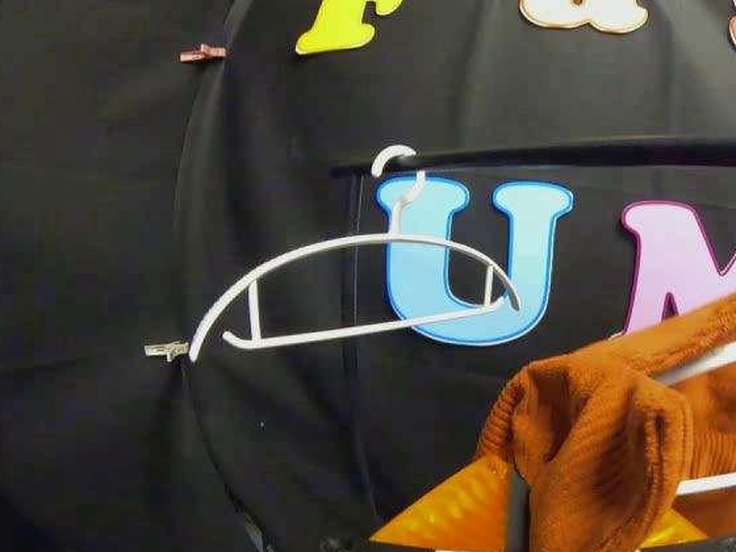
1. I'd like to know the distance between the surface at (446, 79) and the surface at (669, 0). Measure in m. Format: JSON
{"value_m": 0.467}
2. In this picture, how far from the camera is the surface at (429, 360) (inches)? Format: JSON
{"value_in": 29.0}
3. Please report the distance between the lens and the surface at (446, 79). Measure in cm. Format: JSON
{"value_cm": 66.4}
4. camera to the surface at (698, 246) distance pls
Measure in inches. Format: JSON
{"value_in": 19.5}
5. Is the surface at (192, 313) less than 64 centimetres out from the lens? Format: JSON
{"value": false}
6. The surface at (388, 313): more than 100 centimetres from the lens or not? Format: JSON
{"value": false}
